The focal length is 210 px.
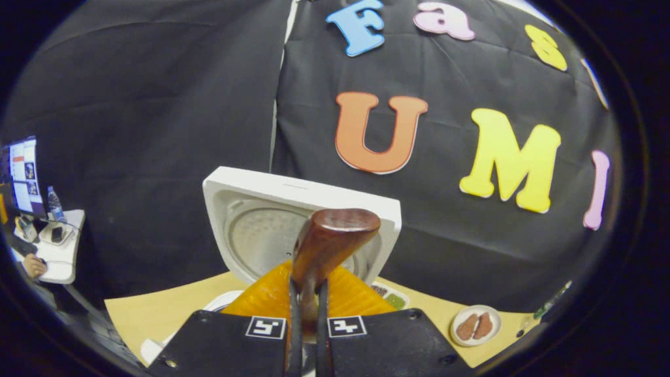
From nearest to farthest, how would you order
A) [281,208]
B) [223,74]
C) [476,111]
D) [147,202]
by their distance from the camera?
[281,208] → [476,111] → [223,74] → [147,202]

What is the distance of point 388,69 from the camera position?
23.87 inches

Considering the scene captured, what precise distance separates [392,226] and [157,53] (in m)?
1.100

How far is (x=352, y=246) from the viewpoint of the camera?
83 millimetres

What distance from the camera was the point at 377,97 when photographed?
64.2 cm

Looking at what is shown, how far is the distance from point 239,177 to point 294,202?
0.220 feet

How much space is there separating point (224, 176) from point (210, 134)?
65.4cm

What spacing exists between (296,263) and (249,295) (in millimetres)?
34

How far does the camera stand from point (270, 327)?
0.062m

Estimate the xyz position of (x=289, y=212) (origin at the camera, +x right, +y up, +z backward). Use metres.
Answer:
(-0.042, -0.026, -0.190)

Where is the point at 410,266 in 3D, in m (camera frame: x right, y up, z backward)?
(0.264, -0.298, -0.638)

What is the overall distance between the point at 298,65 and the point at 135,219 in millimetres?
1124

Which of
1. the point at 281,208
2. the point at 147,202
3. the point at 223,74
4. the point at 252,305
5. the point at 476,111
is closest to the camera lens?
the point at 252,305

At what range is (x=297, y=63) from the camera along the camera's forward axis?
0.637 metres

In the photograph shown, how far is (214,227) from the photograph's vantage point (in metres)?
0.205

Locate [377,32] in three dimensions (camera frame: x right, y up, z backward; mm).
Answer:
(197, 667, -576)

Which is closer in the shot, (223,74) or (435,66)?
(435,66)

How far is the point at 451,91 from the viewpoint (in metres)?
0.534

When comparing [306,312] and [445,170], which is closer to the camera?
[306,312]

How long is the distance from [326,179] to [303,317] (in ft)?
2.237

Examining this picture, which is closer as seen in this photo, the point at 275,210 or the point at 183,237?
the point at 275,210

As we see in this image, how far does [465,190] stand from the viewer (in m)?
0.555

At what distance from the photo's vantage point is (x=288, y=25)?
590 mm
